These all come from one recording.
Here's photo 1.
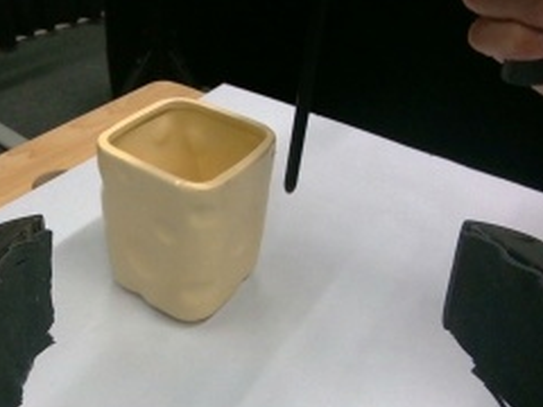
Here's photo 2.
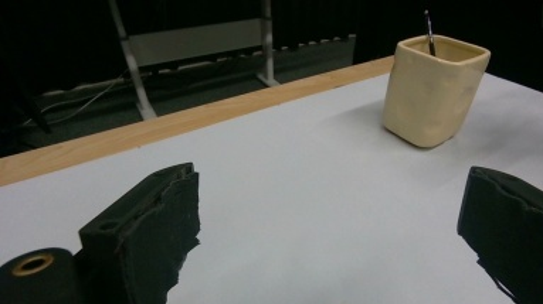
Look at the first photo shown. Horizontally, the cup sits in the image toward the left.
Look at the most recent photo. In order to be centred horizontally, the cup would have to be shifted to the left.
